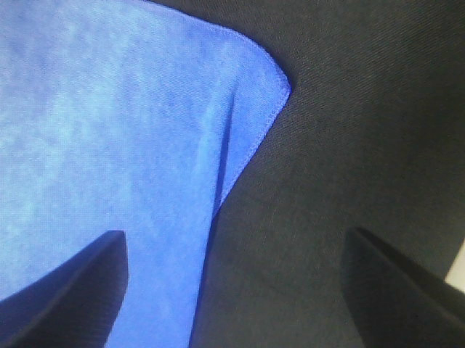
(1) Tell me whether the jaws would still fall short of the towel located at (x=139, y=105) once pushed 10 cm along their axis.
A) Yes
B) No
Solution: A
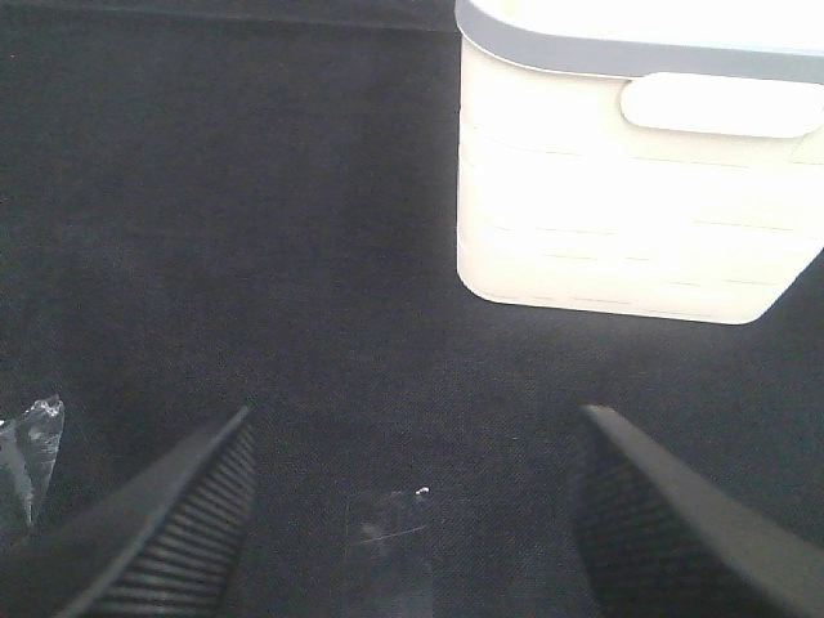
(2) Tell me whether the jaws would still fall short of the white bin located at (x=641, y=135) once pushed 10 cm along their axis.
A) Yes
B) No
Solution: A
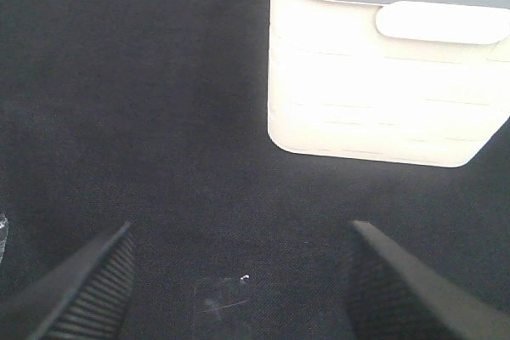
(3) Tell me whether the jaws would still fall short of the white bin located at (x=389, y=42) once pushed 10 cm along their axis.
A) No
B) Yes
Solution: B
